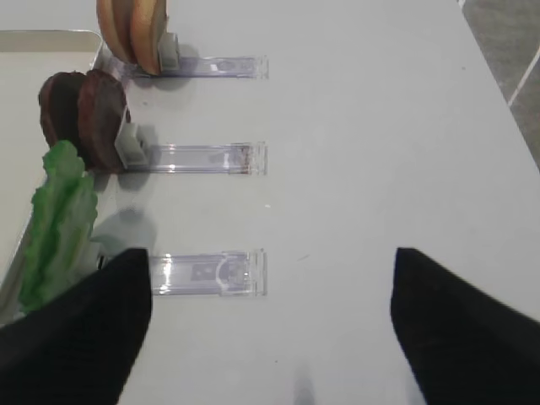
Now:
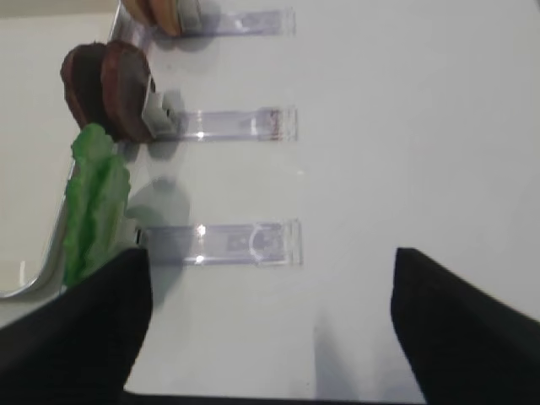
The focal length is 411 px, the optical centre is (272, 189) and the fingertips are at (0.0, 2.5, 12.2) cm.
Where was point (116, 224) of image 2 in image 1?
[79, 244]
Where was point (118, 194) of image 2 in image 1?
[84, 215]
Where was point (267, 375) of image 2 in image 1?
out of view
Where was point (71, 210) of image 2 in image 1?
[37, 218]
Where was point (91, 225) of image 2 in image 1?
[55, 238]
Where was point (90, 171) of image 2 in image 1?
[59, 184]
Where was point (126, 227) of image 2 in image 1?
[89, 250]
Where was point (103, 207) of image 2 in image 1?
[68, 223]
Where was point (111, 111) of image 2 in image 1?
[85, 135]
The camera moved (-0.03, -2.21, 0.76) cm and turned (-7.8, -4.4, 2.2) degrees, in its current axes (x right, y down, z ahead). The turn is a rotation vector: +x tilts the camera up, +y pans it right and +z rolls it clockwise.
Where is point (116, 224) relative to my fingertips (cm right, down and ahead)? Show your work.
Same point in image 1: (79, 244)
Lens distortion: small
Without the rotation = (79, 244) rotated by (7.8, 4.4, -2.2) degrees = (119, 193)
Shift in y = 193 - 224 = -31 px
Pixels from centre = 193 - 189 = 4 px
Depth = (focal length · move down - pixels from centre · move ahead) / shift = (411 · (-2.21) - 4 · 0.76) / (-31) = (-908.31 - 3.04) / (-31) = -911.35 / (-31) = 29.4 cm
Right of the camera = (x - centre x) · depth / focal length = (116 - 272) · 29.4 / 411 = -11.2 cm
Down from the camera = (y - centre y) · depth / focal length = (224 - 189) · 29.4 / 411 = 2.5 cm
Offset = (right, down, depth) - fingertips = (-11.2, 2.5, 29.4) - (0.0, 2.5, 12.2) = (-11.2, 0.0, 17.2) cm
If I closed now, would that point be between the fingertips? no
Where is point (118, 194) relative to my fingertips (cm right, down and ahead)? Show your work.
Same point in image 1: (84, 215)
Lens distortion: small
Without the rotation = (84, 215) rotated by (7.8, 4.4, -2.2) degrees = (121, 165)
Shift in y = 165 - 194 = -29 px
Pixels from centre = 165 - 189 = -24 px
Depth = (focal length · move down - pixels from centre · move ahead) / shift = (411 · (-2.21) - (-24) · 0.76) / (-29) = (-908.31 - (-18.24)) / (-29) = -890.07 / (-29) = 30.7 cm
Right of the camera = (x - centre x) · depth / focal length = (118 - 272) · 30.7 / 411 = -11.5 cm
Down from the camera = (y - centre y) · depth / focal length = (194 - 189) · 30.7 / 411 = 0.4 cm
Offset = (right, down, depth) - fingertips = (-11.5, 0.4, 30.7) - (0.0, 2.5, 12.2) = (-11.5, -2.1, 18.5) cm
If I closed now, would that point be between the fingertips? no
